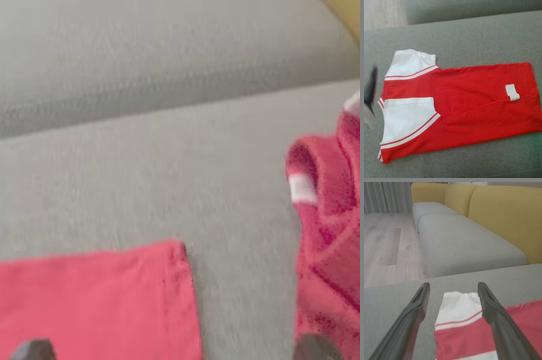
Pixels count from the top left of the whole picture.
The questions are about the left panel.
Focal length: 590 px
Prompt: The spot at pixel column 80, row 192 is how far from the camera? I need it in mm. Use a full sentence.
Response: The spot at pixel column 80, row 192 lies at roughly 330mm from the camera.

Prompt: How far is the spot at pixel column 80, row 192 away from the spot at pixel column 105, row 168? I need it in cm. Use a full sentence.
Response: The segment joining the spot at pixel column 80, row 192 and the spot at pixel column 105, row 168 has a length of 3.0cm.

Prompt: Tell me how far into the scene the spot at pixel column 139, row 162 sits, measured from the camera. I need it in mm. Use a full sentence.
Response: The spot at pixel column 139, row 162 is at a depth of 355mm.

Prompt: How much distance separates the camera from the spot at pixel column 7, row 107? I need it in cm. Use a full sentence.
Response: From the viewpoint of this photo, the spot at pixel column 7, row 107 is 57.2cm away.

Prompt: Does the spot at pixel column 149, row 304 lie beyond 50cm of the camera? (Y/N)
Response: N

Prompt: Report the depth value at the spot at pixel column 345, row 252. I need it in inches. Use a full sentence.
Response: The distance between the lens and the spot at pixel column 345, row 252 is 8.1in.

